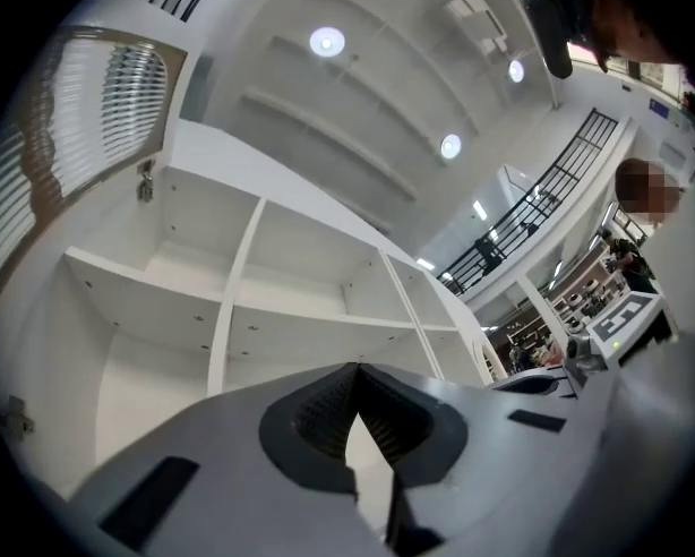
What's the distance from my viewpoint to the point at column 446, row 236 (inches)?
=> ~192.9 inches
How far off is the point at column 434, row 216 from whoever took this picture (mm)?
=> ~4579 millimeters
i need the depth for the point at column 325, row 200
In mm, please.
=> ~1337 millimeters
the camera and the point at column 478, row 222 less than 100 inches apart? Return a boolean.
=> false
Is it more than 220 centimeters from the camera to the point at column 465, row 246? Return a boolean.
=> true
